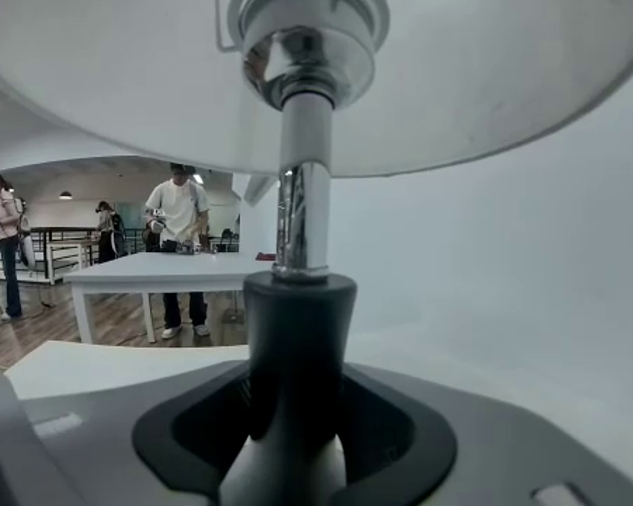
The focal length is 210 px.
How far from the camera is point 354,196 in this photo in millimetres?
555

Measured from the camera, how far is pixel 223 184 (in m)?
3.522

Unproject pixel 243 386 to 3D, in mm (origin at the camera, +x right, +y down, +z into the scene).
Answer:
(-30, 56, 77)

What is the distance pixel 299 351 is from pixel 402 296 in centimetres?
36.8

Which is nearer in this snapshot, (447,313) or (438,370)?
(438,370)

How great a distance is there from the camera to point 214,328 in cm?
174.3

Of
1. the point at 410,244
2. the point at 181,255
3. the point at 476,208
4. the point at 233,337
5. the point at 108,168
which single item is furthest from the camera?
the point at 108,168

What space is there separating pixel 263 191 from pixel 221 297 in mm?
1510

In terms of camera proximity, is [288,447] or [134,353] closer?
[288,447]

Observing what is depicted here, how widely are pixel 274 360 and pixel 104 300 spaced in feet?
10.808

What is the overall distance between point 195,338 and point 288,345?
1.915 m

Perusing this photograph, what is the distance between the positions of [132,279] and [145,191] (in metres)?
4.196

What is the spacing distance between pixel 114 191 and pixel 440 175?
5.273m

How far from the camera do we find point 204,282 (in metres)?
0.717

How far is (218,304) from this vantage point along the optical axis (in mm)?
2292

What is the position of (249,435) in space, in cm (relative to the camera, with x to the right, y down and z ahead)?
(-3.0, 8.7, 7.8)

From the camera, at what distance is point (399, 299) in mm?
395

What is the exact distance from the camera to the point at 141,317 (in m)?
1.702

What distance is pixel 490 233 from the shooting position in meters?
0.241

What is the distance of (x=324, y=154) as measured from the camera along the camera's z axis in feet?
0.230

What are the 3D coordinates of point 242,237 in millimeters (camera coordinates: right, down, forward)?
(-1029, -219, 2821)

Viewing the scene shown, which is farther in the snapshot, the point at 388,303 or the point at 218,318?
the point at 218,318

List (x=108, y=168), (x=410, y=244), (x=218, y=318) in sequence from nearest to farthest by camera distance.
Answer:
(x=410, y=244) < (x=218, y=318) < (x=108, y=168)
